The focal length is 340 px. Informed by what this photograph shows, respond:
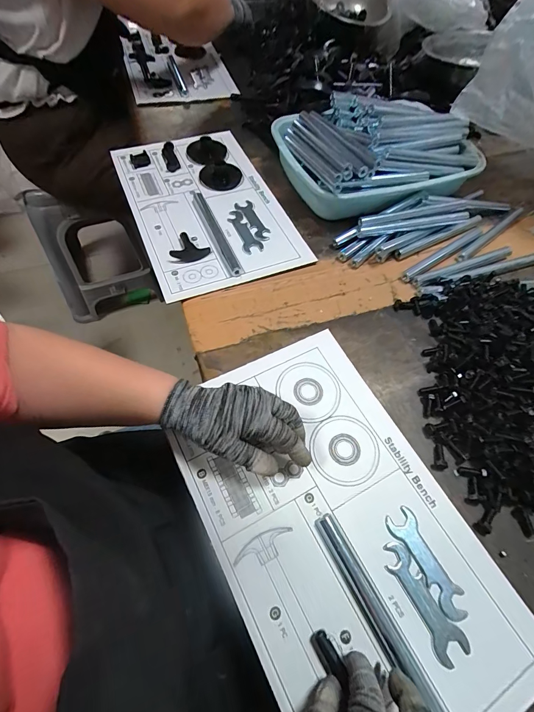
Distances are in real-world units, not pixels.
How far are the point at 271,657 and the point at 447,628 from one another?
5.93 inches

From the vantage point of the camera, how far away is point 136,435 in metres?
0.459

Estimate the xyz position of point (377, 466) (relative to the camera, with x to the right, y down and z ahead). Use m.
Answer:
(0.115, 0.115, 0.354)

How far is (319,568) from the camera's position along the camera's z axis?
0.307 meters

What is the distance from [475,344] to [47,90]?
949mm

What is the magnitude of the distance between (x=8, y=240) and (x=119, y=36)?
118.9cm

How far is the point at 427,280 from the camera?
0.490m

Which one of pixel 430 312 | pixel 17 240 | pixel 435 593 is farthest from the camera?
pixel 17 240

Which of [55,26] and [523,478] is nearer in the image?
[523,478]

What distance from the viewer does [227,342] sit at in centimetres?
42.3

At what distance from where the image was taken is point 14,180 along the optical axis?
185.1 cm

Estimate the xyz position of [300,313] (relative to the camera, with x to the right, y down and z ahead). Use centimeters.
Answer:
(4.4, -5.6, 45.5)

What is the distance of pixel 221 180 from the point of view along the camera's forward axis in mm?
572

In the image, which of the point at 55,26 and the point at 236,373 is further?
the point at 55,26

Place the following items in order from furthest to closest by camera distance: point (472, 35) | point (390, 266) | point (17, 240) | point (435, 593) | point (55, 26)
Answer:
1. point (17, 240)
2. point (472, 35)
3. point (55, 26)
4. point (390, 266)
5. point (435, 593)

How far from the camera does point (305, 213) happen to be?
0.557 m

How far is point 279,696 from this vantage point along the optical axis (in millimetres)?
264

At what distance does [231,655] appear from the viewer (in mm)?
326

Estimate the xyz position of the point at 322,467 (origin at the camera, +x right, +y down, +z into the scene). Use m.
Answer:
(0.057, 0.115, 0.351)

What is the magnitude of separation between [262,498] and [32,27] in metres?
0.828

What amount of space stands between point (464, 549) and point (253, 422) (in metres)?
0.235

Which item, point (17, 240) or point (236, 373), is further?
point (17, 240)

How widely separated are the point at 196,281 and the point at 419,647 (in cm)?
44.6
